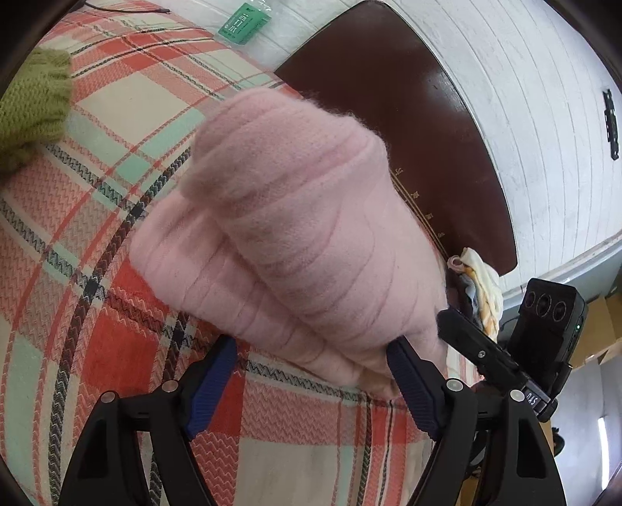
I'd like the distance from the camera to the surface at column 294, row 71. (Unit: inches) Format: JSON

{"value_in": 12.0}

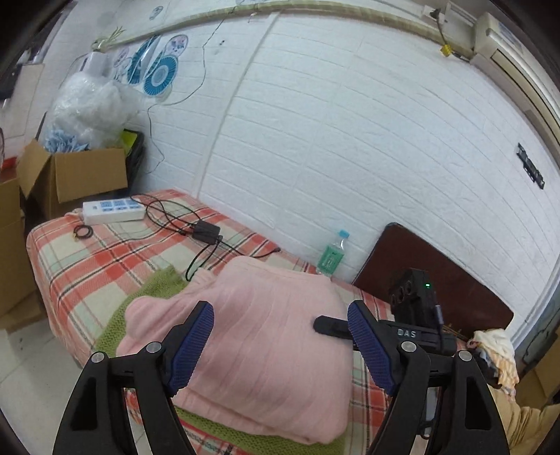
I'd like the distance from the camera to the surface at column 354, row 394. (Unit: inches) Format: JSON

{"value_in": 10.4}

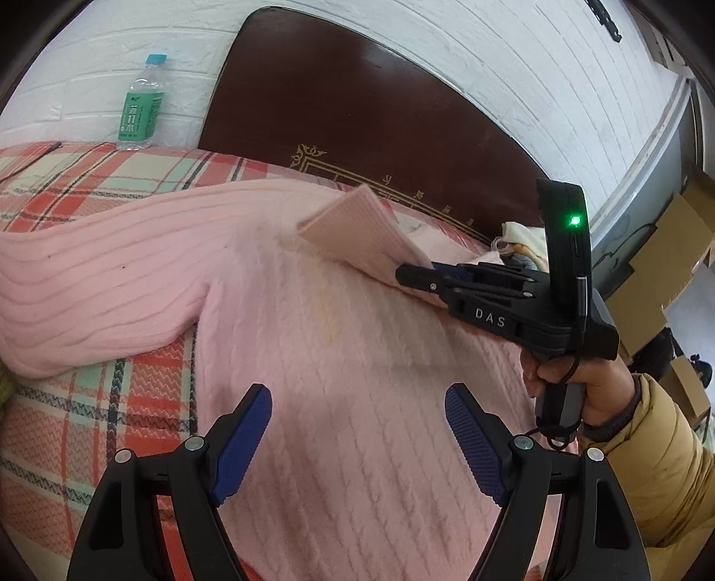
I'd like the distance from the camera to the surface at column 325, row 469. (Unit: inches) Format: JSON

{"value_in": 5.1}

